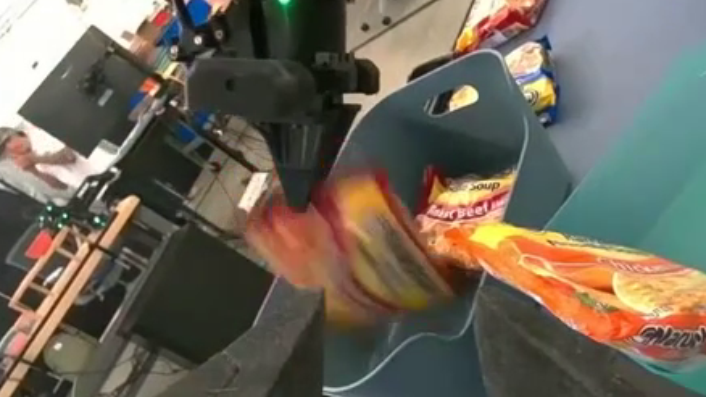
Report the depth value at point <287, 221>. (in meters) Leave out the unit.
0.36
Measure the straight-line distance from point <287, 221> to point <47, 370>. (in meters) Leave out the unit.
2.74
How far is point <8, 188> from point <419, 192>, in meters? Leave out the unit.
3.86
Please verify whether the lens is less than 5.7 metres from point <155, 310>.
Yes
Point <605, 78> from point <155, 310>, distance, in meters? Leave out the unit.
2.33
camera to point <220, 137> distance pls
(in meters) Leave out the unit.
3.69
Could you estimate how far point <419, 192> is from the camera, in meters? Leave out the unit.
0.52
